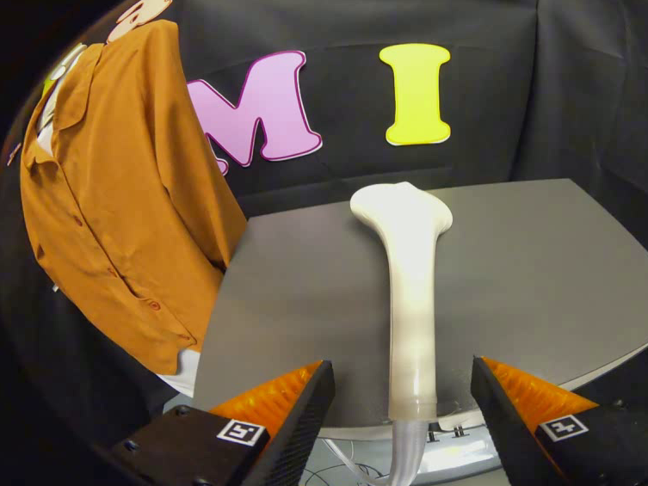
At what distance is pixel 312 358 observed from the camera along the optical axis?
0.23 meters

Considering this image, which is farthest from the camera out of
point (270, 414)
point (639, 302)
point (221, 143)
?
point (221, 143)

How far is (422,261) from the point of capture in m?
0.22

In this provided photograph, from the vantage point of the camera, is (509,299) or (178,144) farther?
(178,144)

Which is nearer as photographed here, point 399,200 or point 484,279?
point 484,279

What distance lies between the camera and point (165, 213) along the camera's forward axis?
10.74 inches

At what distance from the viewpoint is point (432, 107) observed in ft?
1.93

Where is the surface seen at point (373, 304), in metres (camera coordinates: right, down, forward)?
(0.044, 0.066, 0.254)

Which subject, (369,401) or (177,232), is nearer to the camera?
(369,401)

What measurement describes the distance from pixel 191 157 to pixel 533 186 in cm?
46.9

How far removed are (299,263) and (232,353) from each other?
14.0 centimetres

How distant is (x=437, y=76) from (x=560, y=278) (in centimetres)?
60.7

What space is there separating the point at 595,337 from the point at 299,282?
0.991 ft

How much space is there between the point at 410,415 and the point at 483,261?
19.4 cm

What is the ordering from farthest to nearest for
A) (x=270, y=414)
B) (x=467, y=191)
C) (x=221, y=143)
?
(x=221, y=143)
(x=467, y=191)
(x=270, y=414)

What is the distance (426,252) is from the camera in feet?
0.76

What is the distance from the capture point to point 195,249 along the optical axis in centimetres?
30.4

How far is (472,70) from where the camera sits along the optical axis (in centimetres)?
50.8

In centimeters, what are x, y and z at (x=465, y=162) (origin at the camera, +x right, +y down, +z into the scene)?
(38.9, -27.2, 69.6)

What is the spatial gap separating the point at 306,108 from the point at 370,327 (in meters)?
0.58

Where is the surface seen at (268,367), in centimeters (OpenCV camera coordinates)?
(-5.7, 12.5, 22.8)

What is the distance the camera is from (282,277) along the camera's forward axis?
0.32 m

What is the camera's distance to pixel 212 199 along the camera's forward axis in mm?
310
